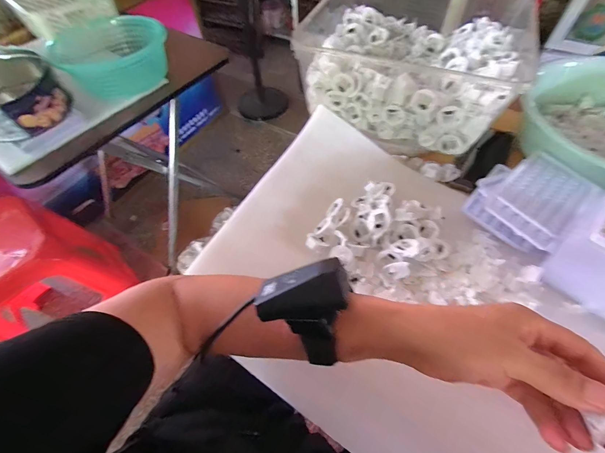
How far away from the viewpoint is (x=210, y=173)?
1.390 m

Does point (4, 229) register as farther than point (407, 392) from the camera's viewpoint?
Yes

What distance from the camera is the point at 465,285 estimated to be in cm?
33.9

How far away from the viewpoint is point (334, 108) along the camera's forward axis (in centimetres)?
44.2

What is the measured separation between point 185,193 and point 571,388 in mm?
1356

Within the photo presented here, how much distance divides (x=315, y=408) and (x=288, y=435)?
4.69 inches

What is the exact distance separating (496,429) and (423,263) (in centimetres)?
18.1

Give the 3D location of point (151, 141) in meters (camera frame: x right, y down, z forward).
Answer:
(-0.728, -0.413, 1.361)

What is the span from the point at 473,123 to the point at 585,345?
0.953 ft

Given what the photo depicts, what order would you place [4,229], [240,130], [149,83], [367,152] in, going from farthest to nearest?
[240,130] > [4,229] > [149,83] > [367,152]

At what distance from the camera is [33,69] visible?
0.572 meters

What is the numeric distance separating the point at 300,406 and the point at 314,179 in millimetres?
326

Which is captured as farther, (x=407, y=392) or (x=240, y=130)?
(x=240, y=130)

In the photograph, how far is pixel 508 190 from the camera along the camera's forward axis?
0.379m

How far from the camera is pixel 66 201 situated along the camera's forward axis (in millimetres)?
1148

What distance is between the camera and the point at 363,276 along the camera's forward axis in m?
0.366

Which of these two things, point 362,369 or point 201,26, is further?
point 201,26

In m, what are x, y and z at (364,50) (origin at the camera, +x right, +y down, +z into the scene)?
(0.103, -0.294, 0.466)

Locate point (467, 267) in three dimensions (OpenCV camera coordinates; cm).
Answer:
(20.8, 5.2, 35.5)

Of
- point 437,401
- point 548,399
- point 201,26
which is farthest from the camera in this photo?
point 201,26

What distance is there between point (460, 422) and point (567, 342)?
170 millimetres

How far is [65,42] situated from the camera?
0.631 metres

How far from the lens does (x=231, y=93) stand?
1.613m
